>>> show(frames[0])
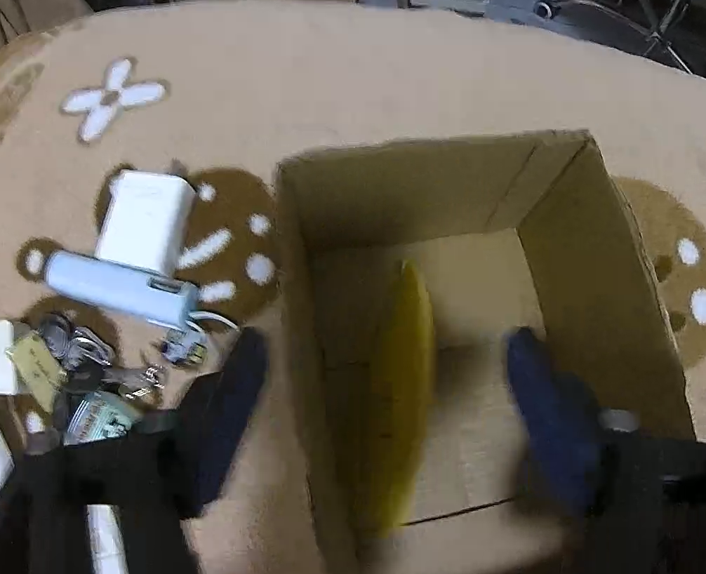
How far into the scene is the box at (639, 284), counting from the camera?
15.5 centimeters
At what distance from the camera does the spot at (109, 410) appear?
22.2 centimeters
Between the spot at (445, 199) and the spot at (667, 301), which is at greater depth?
the spot at (667, 301)
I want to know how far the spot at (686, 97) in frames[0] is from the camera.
32.5 centimeters
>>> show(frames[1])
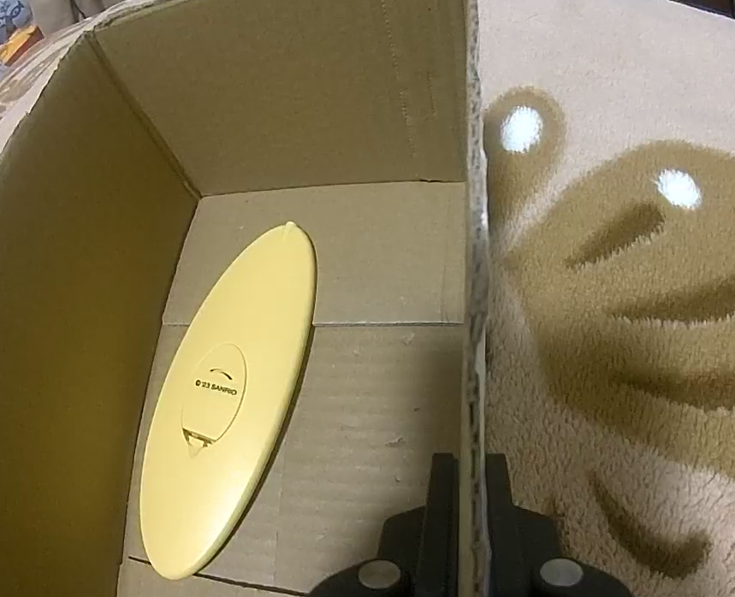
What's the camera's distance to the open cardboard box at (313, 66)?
17.4 centimeters
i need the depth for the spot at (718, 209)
19.2 centimeters
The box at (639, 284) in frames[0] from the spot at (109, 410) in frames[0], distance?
28.3 centimeters
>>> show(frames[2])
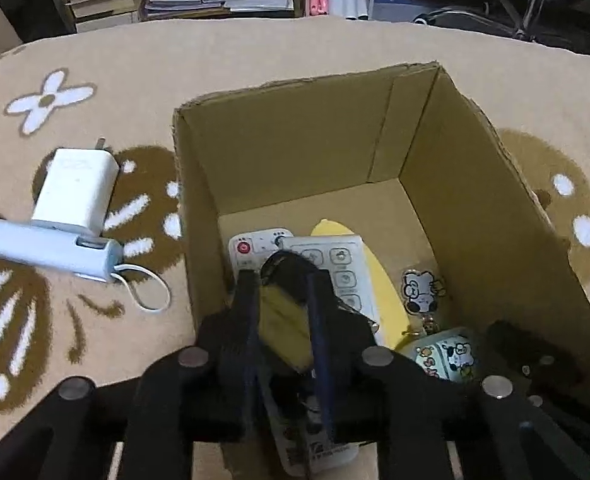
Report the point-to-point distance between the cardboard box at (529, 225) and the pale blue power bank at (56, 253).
27.8 centimeters
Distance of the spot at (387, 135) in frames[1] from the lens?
20.2 centimeters
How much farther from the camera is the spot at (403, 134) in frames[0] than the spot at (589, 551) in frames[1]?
15.4 centimeters
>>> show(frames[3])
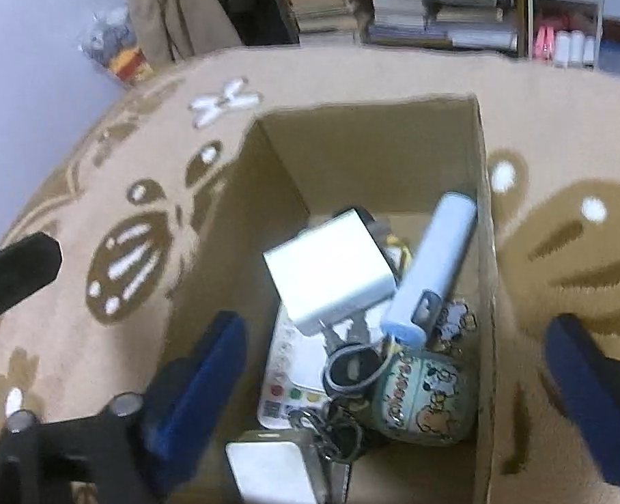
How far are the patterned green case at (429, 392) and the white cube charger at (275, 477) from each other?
9.8 centimeters
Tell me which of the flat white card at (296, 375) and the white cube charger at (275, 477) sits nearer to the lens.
the white cube charger
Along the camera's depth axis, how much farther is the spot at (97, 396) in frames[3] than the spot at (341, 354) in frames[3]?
8.9 centimeters
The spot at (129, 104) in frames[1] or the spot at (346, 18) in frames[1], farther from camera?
the spot at (129, 104) in frames[1]
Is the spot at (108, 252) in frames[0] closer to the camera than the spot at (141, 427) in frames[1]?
no
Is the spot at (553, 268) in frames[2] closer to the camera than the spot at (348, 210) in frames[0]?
yes
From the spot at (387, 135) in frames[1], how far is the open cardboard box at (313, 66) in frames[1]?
4.3 centimeters
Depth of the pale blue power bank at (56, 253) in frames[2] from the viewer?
22.9 centimeters
